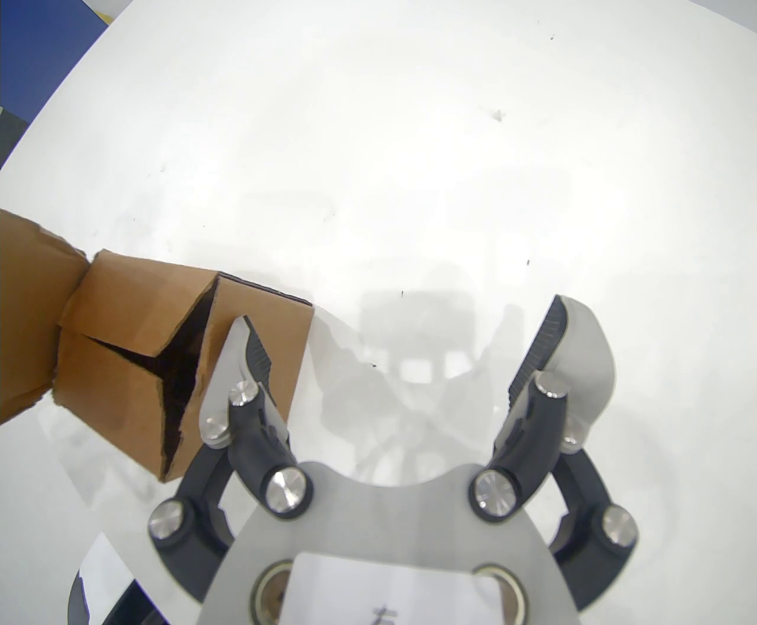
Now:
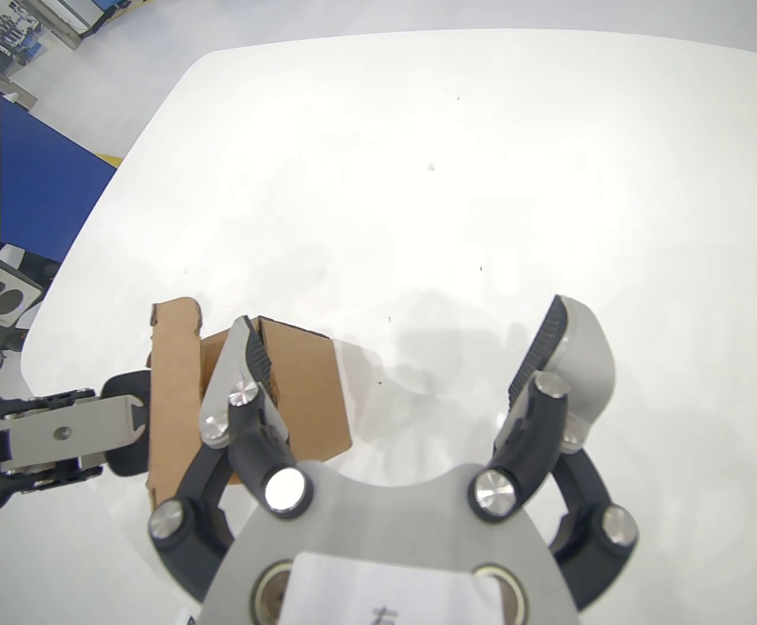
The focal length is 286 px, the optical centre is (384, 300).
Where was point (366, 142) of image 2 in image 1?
[424, 59]
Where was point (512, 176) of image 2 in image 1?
[597, 156]
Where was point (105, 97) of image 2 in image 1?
out of view
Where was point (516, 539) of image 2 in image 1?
on the gripper
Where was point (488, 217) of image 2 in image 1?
[554, 200]
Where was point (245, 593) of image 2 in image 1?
on the gripper
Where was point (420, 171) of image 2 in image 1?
[484, 116]
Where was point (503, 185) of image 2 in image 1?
[583, 165]
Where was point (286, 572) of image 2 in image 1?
on the gripper
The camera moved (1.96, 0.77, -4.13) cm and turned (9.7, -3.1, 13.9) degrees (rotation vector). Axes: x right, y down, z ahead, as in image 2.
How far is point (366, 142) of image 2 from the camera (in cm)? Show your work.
In image 1: (424, 59)
Lens distortion: too large to triangulate
Estimated depth ≈ 28.6 cm
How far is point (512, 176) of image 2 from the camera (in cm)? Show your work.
In image 1: (597, 156)
Lens distortion: small
With the camera's turn undone = (597, 156) rotated by (-9.7, 3.1, -13.9) degrees = (569, 163)
Shift in x = 569 - 512 = 57 px
Pixels from centre = 569 - 384 = 185 px
Depth = (focal length · move right - pixels from centre · move ahead) / shift = (286 · 1.96 - 185 · (-4.13)) / 57 = (560.56 - (-764.05)) / 57 = 1324.61 / 57 = 23.2 cm
